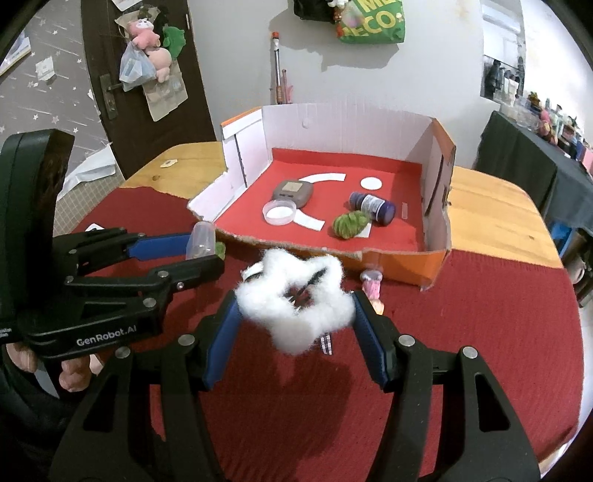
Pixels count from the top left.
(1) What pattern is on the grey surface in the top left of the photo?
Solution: It has small white stars scattered over it.
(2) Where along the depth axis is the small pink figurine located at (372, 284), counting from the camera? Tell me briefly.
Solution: Maybe 7.6 inches.
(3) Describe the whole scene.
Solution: A wooden table partly covered with a dark red cloth holds an open cardboard box with a few small items inside. Black gripper arms with blue pads reach in from the front, near a fluffy white object, and a hand is visible at the left. Behind the table are a pale wall, a dark door with soft toys hanging on it, and a cluttered table on the right.
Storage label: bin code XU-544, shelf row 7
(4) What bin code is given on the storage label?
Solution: The bin code is XU-544.
